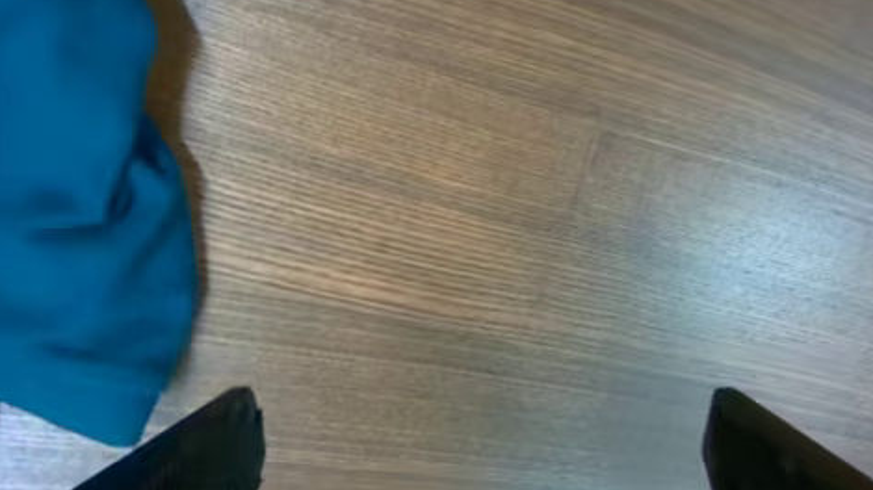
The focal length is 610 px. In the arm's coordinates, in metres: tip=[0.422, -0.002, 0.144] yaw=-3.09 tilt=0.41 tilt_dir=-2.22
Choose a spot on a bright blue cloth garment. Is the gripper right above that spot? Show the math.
Bright blue cloth garment: pixel (6, 147)
Going straight down, the gripper lands at: (383, 230)
Error right in the picture: about -0.115 m
Error up in the picture: about 0.036 m
Picture right, in the arm's axes = (cos(yaw), sin(yaw)) = (cos(-3.09), sin(-3.09)) = (-0.999, -0.052)
Picture up, in the arm's axes = (-sin(yaw), cos(yaw)) = (0.052, -0.999)
Move = error right * picture right + error up * picture up = -0.115 * (-0.999, -0.052) + 0.036 * (0.052, -0.999) = (0.117, -0.030) m
New position = tip + move = (0.422, -0.002) + (0.117, -0.030) = (0.539, -0.032) m
Length of the move = sqrt(0.117^2 + (-0.030)^2) = 0.121 m
Lined up (within 0.02 m)? 0.121 >= 0.02, so no
